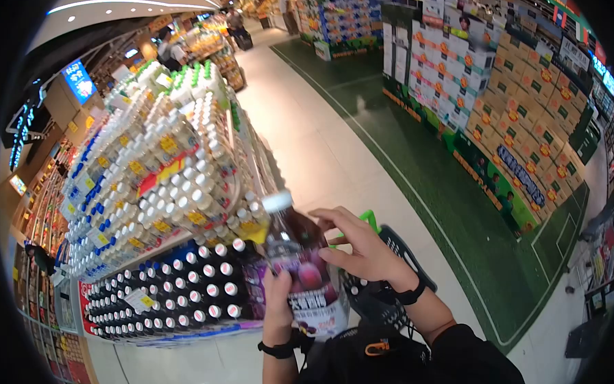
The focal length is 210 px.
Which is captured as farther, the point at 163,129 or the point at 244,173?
the point at 244,173

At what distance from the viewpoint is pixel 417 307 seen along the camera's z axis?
309 millimetres

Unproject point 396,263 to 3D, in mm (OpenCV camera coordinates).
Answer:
(134, 108, 283)

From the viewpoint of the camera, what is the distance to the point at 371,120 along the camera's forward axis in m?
2.467

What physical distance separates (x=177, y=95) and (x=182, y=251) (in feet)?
3.015

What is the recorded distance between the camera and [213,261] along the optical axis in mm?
720

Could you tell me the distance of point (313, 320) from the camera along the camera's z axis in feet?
0.845

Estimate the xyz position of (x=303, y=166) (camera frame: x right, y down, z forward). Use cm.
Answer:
(-3.4, -26.3, 217.4)

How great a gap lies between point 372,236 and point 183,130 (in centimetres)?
72.2

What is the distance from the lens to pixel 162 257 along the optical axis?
965mm

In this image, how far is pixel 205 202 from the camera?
646mm

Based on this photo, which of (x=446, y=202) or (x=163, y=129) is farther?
(x=446, y=202)

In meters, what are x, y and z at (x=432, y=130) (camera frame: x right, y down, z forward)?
(1.452, -0.711, 2.043)

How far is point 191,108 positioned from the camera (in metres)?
1.000

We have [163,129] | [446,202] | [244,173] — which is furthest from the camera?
[446,202]

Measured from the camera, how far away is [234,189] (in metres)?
0.820

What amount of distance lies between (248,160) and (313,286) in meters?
1.125

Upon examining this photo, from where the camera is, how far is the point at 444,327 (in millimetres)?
276

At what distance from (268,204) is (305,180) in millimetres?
1789

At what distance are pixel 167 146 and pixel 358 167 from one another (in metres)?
1.801

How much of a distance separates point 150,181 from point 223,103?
69.0cm

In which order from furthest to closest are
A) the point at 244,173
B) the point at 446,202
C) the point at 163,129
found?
the point at 446,202, the point at 244,173, the point at 163,129
